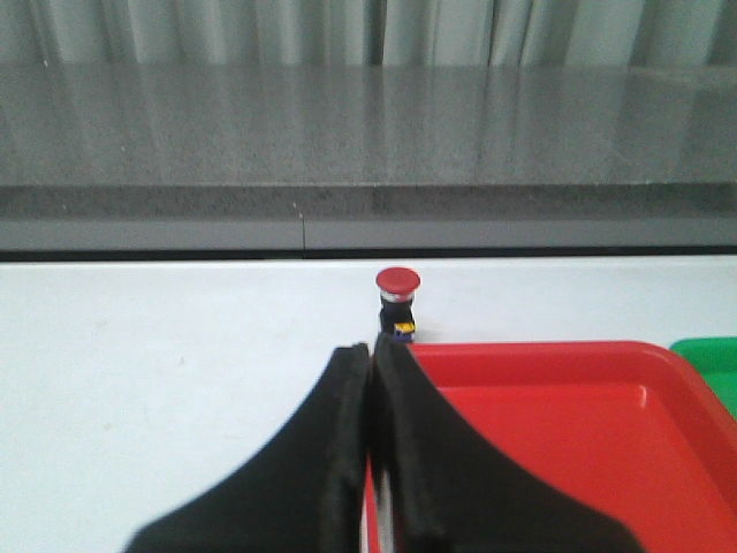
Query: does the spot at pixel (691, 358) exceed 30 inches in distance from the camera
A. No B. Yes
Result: A. No
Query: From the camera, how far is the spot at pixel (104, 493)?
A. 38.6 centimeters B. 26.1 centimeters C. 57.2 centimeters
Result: A. 38.6 centimeters
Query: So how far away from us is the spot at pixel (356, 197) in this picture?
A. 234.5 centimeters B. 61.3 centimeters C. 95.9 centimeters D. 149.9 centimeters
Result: B. 61.3 centimeters
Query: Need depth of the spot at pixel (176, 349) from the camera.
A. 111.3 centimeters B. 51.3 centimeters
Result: B. 51.3 centimeters
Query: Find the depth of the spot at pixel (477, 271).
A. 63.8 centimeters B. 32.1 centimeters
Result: A. 63.8 centimeters
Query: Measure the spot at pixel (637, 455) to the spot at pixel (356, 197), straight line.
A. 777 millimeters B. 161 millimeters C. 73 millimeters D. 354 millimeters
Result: D. 354 millimeters
